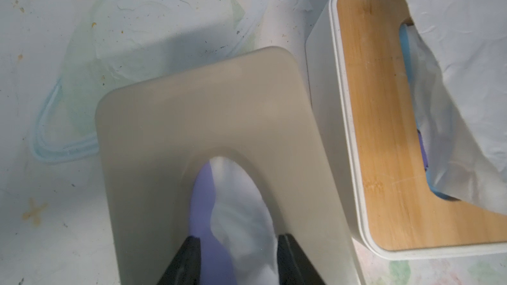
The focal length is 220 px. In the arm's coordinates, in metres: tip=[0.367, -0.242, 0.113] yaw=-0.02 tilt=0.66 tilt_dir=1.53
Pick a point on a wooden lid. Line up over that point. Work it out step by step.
Wooden lid: at (414, 220)
Spot straight below the gripper: (239, 238)
Offset right in the image ≈ 0.109 m
Offset up in the image ≈ -0.003 m
Image right, in the arm's axes = (cos(yaw), sin(yaw)) = (cos(-0.02), sin(-0.02)) = (1.000, -0.020)
Image up, in the arm's axes = (-sin(yaw), cos(yaw)) = (0.020, 1.000)
Move = offset right · image right + offset up · image up = 0.109 · (1.000, -0.020) + (-0.003) · (0.020, 1.000) = (0.109, -0.005) m
Goal = tip + move = (0.367, -0.242) + (0.109, -0.005) = (0.476, -0.247) m
Distance to move = √(0.109² + (-0.005)²) = 0.109 m
Lined up before moving (within 0.02 m)? 0.109 ≥ 0.02, so no
